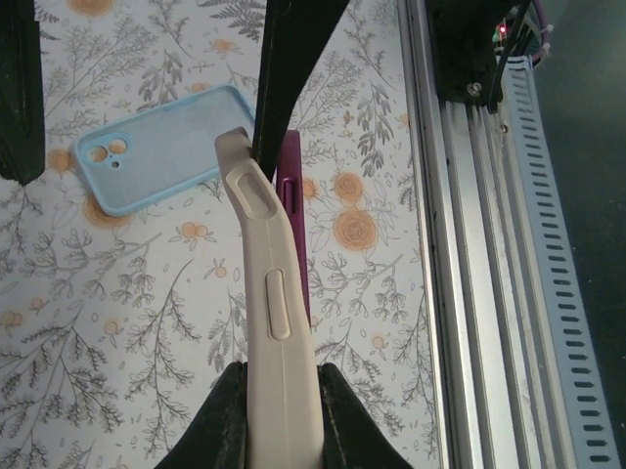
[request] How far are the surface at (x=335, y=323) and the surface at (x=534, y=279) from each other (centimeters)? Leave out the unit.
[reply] 19.4
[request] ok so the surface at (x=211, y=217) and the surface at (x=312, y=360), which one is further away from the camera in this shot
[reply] surface at (x=211, y=217)
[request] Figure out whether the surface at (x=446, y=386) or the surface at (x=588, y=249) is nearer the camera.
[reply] surface at (x=446, y=386)
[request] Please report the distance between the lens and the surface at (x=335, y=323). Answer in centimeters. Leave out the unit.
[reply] 33.9
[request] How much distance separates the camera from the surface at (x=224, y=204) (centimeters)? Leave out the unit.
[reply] 34.7
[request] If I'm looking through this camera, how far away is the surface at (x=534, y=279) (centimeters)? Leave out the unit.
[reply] 39.9
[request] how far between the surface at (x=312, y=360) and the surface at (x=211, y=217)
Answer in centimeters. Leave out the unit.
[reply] 28.0
